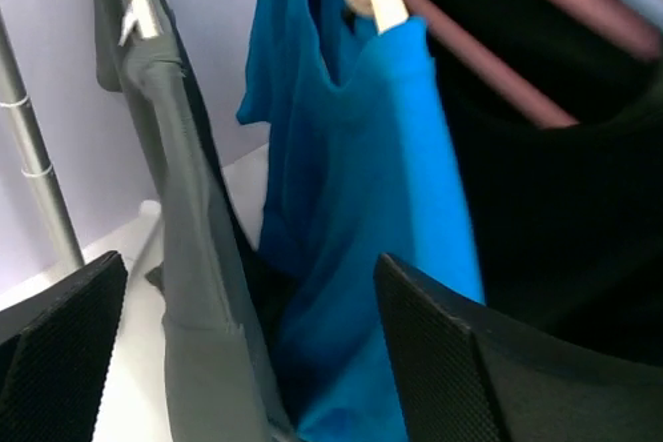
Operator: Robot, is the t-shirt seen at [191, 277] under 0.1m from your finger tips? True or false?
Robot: true
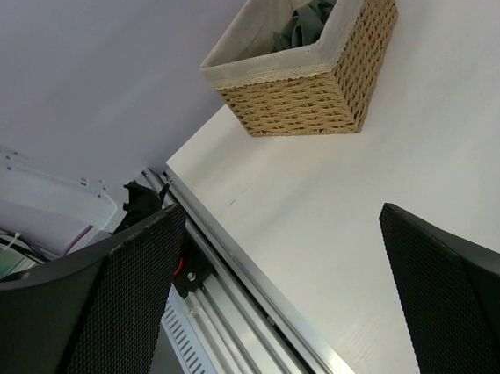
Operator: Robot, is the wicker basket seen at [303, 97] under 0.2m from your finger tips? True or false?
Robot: false
